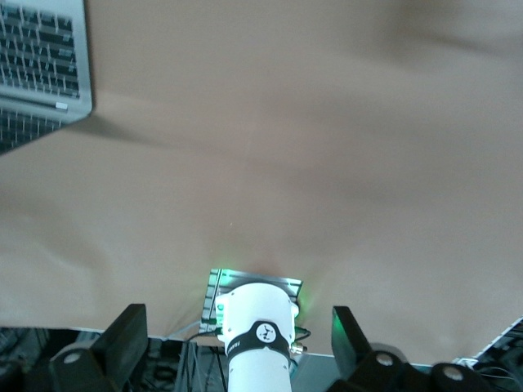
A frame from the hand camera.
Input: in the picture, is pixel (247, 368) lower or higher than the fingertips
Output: Lower.
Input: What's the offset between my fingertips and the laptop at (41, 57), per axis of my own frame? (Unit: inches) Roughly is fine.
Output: 11 inches to the left, 8 inches up, 11 inches forward.
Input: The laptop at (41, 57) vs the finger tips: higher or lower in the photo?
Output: Higher.
